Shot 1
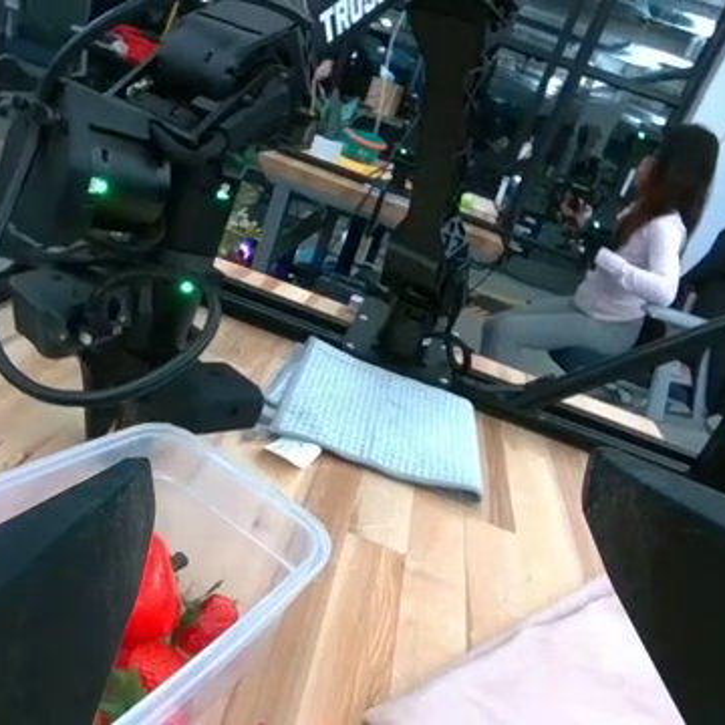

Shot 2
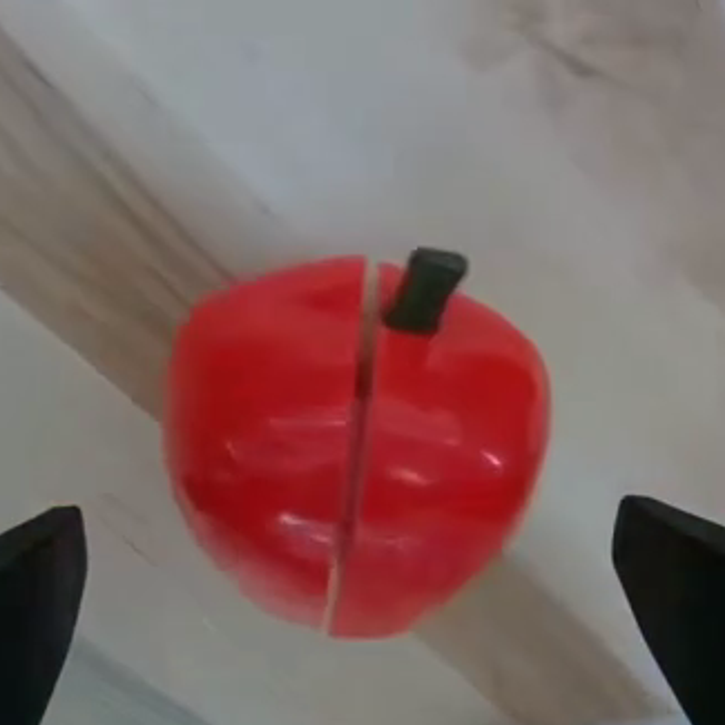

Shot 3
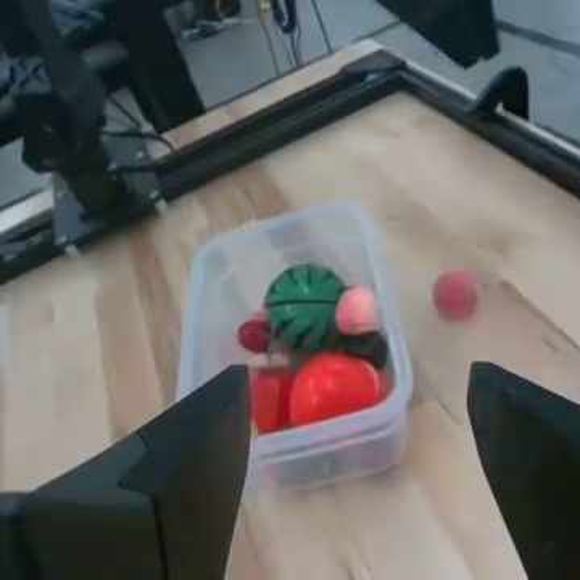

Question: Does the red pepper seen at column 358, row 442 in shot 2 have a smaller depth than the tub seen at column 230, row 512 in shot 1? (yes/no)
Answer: yes

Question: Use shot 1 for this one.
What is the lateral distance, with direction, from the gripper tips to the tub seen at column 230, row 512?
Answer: left by 50 millimetres

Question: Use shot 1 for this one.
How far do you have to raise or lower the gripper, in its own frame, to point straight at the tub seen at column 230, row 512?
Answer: down by 127 millimetres

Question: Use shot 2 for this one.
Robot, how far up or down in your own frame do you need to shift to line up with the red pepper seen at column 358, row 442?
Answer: up by 20 millimetres

